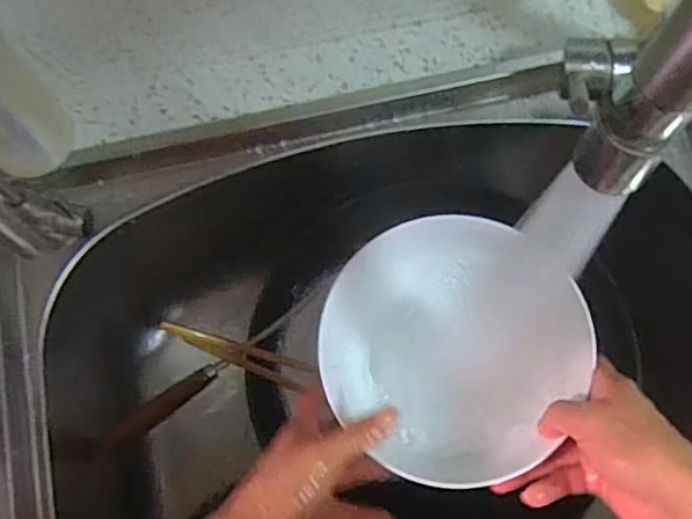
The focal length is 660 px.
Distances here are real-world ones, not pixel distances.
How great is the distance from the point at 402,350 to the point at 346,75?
0.217 m

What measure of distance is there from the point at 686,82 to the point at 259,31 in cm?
37.5

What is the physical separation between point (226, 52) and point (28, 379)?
0.282m

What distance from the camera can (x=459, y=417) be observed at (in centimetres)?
46.8

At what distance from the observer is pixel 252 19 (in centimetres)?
48.8

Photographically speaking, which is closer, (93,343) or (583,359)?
(583,359)

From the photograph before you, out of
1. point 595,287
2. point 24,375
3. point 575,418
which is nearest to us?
point 575,418

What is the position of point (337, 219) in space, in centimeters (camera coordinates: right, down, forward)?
(-0.8, -3.7, 61.5)

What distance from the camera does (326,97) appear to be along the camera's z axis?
511mm

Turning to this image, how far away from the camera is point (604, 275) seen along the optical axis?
558mm

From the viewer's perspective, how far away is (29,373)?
1.503 feet

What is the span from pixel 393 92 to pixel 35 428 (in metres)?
0.355

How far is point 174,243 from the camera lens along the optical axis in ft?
2.116

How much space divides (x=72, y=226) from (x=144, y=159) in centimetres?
8.2

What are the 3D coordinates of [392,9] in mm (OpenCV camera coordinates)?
(36, -194, 510)

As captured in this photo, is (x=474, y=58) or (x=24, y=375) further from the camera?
(x=474, y=58)

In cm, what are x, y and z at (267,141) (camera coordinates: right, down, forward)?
(-6.1, -9.1, 51.2)

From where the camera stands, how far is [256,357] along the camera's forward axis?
563 millimetres

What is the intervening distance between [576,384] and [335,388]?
156 mm

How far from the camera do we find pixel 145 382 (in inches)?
24.36

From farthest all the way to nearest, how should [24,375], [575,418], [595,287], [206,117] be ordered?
[595,287]
[206,117]
[24,375]
[575,418]

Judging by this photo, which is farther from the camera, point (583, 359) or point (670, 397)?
point (670, 397)

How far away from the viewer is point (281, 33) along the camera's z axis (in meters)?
0.503
